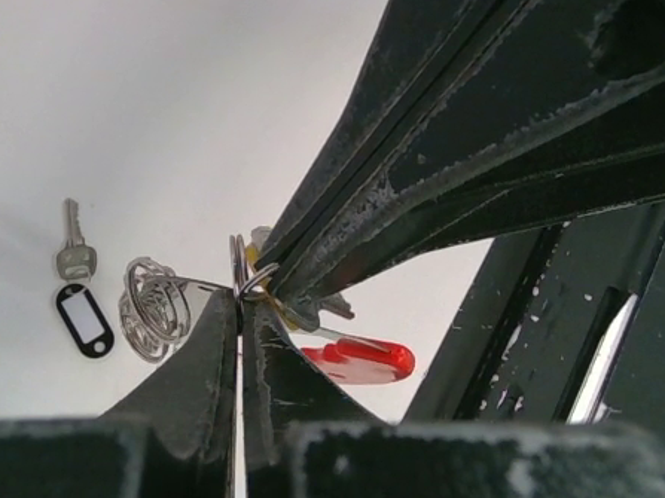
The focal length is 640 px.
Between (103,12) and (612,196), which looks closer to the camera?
(612,196)

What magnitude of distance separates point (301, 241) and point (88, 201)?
1.041 ft

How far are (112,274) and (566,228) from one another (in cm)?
29.3

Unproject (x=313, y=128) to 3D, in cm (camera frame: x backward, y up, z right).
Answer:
(-43.4, 8.2, -1.4)

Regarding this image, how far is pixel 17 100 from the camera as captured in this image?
1.328 ft

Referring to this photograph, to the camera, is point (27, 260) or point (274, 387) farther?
point (27, 260)

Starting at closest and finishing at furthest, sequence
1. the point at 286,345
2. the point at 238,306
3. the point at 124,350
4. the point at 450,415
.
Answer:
the point at 286,345
the point at 238,306
the point at 124,350
the point at 450,415

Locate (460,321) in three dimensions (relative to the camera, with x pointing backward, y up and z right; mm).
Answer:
(-414, -45, 78)

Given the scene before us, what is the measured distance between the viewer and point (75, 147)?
15.81 inches

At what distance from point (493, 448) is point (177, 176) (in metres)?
0.39

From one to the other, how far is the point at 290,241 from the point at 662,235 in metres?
0.40

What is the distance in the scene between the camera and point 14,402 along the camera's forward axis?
1.152ft

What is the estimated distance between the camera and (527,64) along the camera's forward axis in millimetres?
77

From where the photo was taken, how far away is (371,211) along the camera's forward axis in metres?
0.10

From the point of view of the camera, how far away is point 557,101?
7.6 cm

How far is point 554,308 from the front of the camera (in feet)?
1.38

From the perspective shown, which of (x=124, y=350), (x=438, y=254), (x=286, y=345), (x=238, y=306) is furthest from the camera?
(x=438, y=254)

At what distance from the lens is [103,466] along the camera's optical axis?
1.26 inches

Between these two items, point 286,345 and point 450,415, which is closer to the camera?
point 286,345

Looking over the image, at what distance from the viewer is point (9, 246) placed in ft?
1.23

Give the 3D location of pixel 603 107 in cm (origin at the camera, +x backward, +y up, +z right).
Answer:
(-7.4, 1.6, 2.9)

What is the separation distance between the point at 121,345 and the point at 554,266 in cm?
27.5

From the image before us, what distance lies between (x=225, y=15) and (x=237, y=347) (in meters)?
0.39
